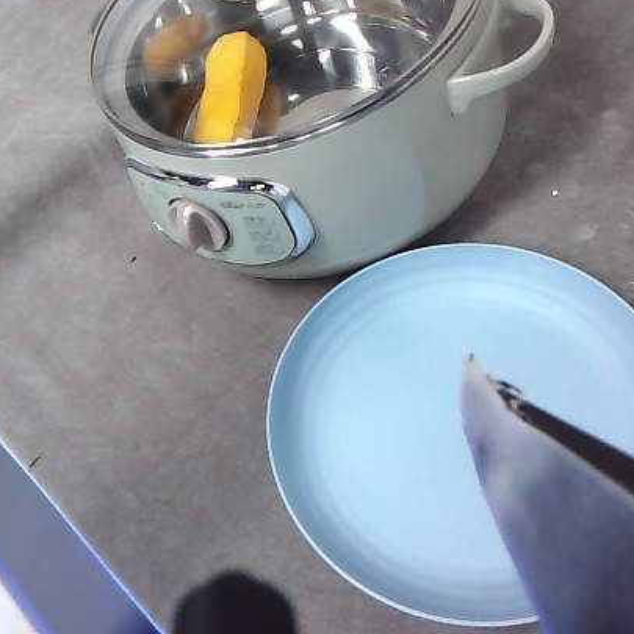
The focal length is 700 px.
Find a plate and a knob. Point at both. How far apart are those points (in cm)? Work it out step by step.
Plate: pixel (376, 478), depth ≈ 36.8 cm
Knob: pixel (199, 226), depth ≈ 40.2 cm
Offset in the image plane ≈ 16.2 cm
Depth offset = 40.2 - 36.8 = 3.4 cm
Distance = sqrt(offset in the image plane^2 + depth offset^2) = sqrt(16.2^2 + 3.4^2) = 16.6 cm
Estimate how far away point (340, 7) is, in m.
0.49
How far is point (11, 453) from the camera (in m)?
0.46
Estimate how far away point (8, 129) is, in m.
0.68
